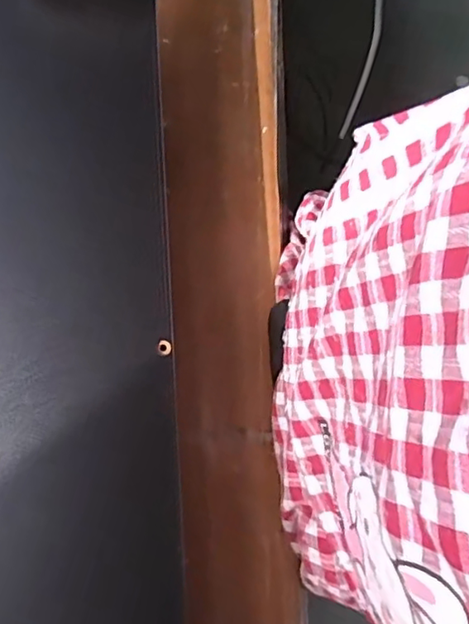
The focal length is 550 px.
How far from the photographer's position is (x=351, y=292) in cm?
26.4

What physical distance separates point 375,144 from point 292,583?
1.137 ft

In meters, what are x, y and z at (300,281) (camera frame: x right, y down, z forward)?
(0.036, -0.020, 0.332)

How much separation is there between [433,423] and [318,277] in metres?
0.13

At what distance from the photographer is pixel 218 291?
1.453 feet

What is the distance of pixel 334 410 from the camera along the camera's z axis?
0.30 m

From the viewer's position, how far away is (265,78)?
1.569 ft

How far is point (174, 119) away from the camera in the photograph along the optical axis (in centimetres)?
44.8

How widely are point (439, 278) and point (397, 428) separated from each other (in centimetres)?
5.4

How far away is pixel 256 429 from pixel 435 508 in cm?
28.0

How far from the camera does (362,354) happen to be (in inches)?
10.40

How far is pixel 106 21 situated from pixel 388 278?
305 millimetres

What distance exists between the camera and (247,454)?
462 mm

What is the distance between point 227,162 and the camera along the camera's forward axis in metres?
0.46

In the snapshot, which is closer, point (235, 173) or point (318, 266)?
point (318, 266)

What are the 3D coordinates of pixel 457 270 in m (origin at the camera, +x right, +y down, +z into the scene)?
(0.067, -0.015, 0.186)

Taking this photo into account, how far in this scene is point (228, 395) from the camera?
0.45 meters

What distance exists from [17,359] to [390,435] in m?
0.23

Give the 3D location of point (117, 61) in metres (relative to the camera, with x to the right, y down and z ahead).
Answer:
(-0.092, -0.199, 0.401)
